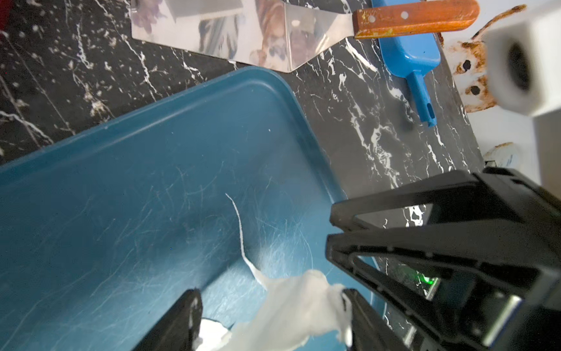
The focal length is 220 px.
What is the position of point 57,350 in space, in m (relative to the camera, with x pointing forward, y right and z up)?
(0.111, -0.119, -0.088)

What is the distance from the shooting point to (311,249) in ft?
0.652

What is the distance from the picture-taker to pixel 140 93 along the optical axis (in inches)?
5.82

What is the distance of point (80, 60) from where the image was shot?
13.2 centimetres

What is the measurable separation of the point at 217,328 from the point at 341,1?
0.338 metres

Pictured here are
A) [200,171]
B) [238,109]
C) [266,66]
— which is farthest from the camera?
[266,66]

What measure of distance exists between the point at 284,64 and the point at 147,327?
222mm

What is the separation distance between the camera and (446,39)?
41.6 centimetres

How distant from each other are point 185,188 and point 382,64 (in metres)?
0.287

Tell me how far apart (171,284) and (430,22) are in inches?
11.64

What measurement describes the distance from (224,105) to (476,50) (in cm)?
47.5

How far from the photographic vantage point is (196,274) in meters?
0.148

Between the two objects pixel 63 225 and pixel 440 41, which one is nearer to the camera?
pixel 63 225

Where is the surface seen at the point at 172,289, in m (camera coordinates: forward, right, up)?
(0.140, -0.071, -0.070)

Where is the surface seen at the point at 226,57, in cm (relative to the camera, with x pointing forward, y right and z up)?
(18.2, -4.6, 9.2)

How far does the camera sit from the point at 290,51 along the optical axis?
21.6 centimetres

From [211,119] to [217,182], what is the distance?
4.5 centimetres

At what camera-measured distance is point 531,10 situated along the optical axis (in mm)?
338

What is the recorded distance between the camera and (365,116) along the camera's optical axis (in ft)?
0.875

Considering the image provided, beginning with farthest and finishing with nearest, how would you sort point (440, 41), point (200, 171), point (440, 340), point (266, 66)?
point (440, 41)
point (266, 66)
point (200, 171)
point (440, 340)

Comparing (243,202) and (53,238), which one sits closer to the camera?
(53,238)

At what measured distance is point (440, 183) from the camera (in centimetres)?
14.3
